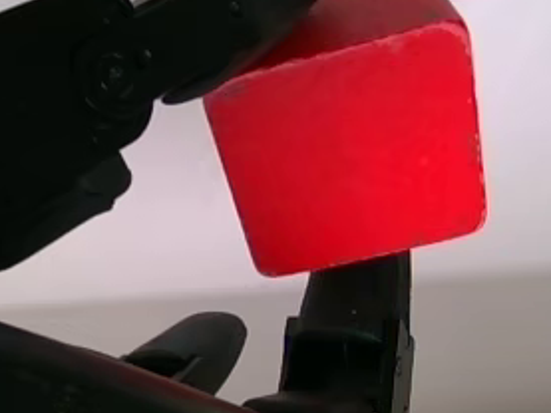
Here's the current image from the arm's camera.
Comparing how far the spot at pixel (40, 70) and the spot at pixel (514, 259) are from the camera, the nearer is the spot at pixel (40, 70).
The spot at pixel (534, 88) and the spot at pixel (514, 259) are 26.4 cm apart.
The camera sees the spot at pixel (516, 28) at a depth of 43.1 cm.
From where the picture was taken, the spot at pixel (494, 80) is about 47.2 cm away.
